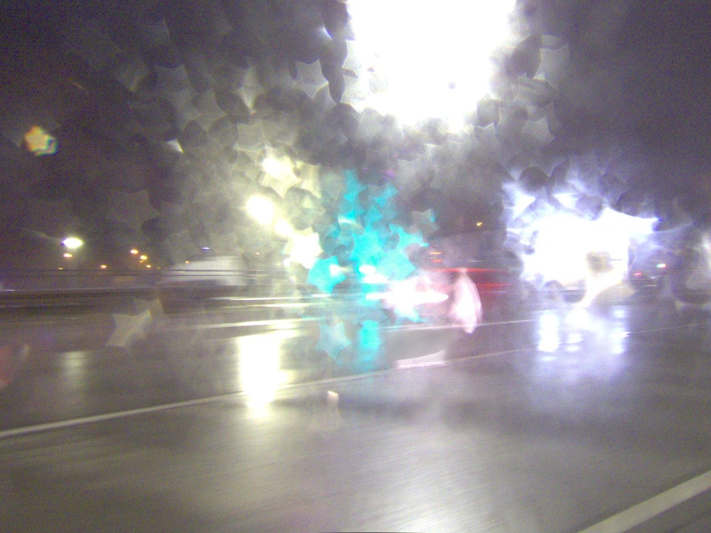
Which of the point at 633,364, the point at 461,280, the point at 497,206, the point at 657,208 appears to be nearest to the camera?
the point at 633,364

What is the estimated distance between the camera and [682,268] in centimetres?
3078

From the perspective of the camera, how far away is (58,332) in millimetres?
9418

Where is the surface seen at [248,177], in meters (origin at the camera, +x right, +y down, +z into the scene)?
(-3.17, -2.54, 13.17)

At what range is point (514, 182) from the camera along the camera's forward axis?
19.8 m

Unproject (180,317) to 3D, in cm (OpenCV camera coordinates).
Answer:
(-433, 121, 1100)

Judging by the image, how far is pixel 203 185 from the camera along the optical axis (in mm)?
13907

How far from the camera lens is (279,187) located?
14.1m

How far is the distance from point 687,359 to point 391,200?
10529 millimetres

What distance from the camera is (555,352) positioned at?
7.24 meters

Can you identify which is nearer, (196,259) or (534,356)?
(534,356)

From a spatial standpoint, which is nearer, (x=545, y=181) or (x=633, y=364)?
(x=633, y=364)

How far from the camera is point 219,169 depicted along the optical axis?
13.9 m

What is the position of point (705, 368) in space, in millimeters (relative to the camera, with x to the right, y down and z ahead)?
(5208, 1458, 6311)

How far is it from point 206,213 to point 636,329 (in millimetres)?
11752

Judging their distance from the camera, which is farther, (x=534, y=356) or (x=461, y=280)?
(x=461, y=280)

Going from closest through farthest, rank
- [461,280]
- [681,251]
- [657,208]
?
[461,280], [657,208], [681,251]

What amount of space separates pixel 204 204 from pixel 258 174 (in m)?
1.83

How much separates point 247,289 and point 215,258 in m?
5.61

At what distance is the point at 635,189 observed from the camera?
86.1 ft

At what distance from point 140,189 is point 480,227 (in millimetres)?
30474

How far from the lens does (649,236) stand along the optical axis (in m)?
25.3

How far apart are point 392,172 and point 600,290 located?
12605 millimetres
